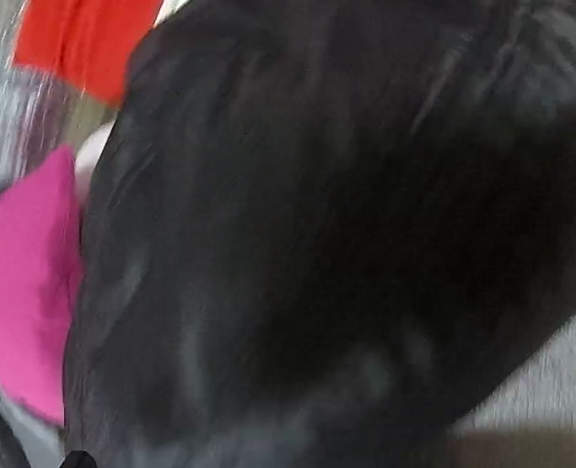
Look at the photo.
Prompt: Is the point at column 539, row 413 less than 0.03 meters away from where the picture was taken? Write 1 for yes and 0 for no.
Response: 0

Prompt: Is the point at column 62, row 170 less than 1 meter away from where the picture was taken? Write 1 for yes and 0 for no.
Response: 1

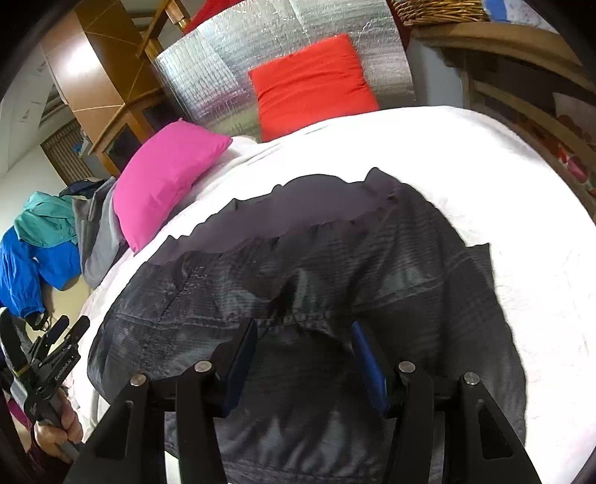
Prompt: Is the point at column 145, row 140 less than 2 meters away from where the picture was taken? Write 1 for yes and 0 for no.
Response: 1

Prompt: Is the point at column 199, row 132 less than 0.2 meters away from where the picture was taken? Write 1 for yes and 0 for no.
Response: 0

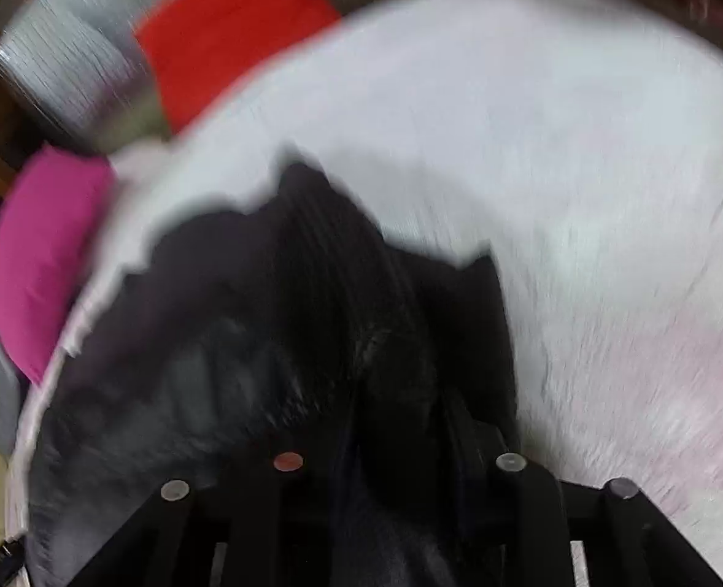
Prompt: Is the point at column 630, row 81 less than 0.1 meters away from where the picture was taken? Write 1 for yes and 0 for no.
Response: 0

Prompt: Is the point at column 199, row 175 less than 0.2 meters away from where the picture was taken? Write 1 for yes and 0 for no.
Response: 0

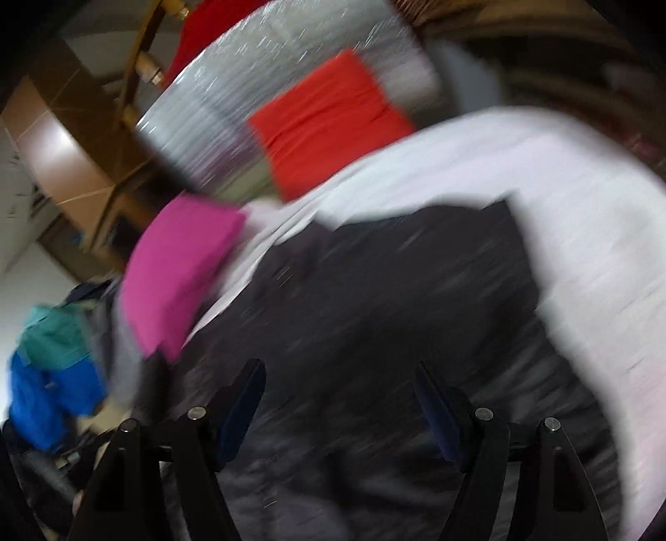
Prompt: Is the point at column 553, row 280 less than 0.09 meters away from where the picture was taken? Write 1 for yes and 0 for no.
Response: 0

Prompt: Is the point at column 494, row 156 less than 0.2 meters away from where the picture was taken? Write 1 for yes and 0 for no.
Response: 0

